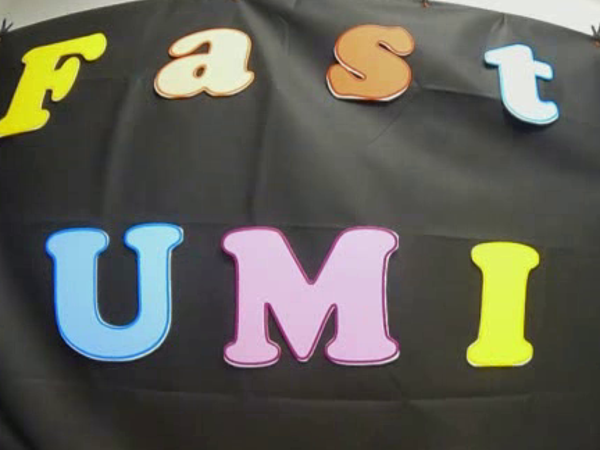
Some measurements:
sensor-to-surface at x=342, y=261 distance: 93.6 cm
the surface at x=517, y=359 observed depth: 86.6 cm
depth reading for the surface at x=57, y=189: 95.6 cm
